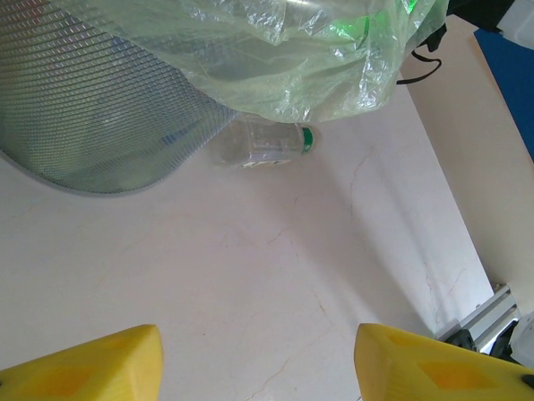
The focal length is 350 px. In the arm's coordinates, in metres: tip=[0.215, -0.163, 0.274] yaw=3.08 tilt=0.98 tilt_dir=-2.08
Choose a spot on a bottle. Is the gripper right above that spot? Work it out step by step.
Bottle: pixel (254, 140)
Going straight down, the gripper lands at: (94, 354)
Error right in the picture ≈ 0.119 m
Error up in the picture ≈ 0.214 m
Picture right, in the arm's axes = (cos(yaw), sin(yaw)) = (cos(3.08), sin(3.08)) = (-0.998, 0.062)
Picture up, in the arm's axes = (-sin(yaw), cos(yaw)) = (-0.062, -0.998)
Move = error right * picture right + error up * picture up = 0.119 * (-0.998, 0.062) + 0.214 * (-0.062, -0.998) = (-0.132, -0.206) m
New position = tip + move = (0.215, -0.163) + (-0.132, -0.206) = (0.083, -0.369) m
Distance to move = sqrt((-0.132)^2 + (-0.206)^2) = 0.245 m
Lined up (within 0.02 m)? 0.245 >= 0.02, so no
